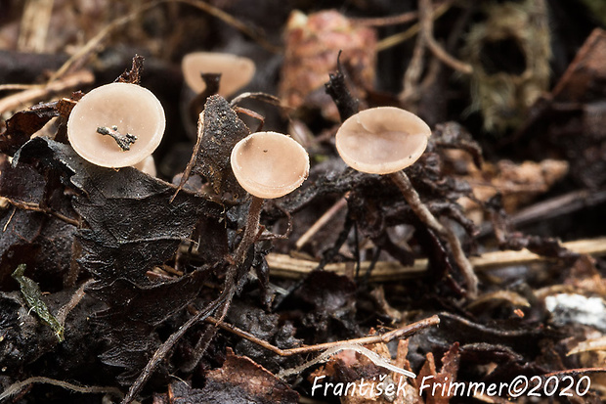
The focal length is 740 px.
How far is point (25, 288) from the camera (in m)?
0.05
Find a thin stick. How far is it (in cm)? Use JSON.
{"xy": [331, 344], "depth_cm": 5.3}
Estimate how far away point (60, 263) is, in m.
0.06
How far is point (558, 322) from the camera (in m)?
0.06
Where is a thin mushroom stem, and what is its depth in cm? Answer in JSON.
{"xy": [438, 229], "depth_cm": 6.1}
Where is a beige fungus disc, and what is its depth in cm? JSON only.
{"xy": [120, 115], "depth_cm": 5.0}
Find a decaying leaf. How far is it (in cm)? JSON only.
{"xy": [217, 147], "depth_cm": 5.2}
